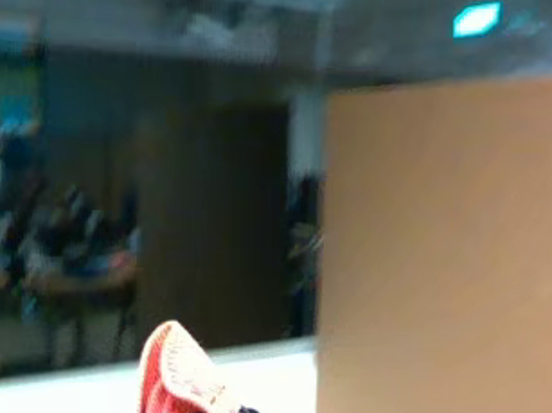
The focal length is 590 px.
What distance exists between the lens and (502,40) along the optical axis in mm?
3149

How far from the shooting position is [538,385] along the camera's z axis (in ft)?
1.580

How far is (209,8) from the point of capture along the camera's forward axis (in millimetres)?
3038

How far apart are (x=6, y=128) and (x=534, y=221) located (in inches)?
105.45

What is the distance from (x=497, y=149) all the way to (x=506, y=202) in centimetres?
4.3

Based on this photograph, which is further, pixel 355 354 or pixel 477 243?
pixel 355 354

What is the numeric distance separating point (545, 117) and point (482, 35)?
293.2 cm

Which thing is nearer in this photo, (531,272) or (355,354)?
(531,272)

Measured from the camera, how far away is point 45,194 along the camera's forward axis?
266.1 cm

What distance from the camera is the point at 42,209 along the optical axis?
8.637ft

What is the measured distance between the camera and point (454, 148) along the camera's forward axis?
1.733 ft

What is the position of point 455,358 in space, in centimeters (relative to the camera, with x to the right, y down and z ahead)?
(15.9, 13.7, 53.2)

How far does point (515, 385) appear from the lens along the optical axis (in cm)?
49.6

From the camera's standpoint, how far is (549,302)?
1.555 ft

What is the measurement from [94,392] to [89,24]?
2.553 metres

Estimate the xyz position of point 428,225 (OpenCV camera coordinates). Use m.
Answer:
(0.137, 0.018, 0.548)

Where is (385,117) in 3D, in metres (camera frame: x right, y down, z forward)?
(0.103, -0.084, 0.577)

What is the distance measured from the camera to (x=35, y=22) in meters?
2.828

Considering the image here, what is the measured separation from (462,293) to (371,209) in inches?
4.75

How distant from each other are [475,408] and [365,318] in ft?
0.434

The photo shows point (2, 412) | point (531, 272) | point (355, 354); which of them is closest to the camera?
point (531, 272)

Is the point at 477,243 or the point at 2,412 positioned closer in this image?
the point at 477,243

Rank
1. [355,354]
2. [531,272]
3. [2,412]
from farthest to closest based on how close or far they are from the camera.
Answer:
[2,412] > [355,354] > [531,272]
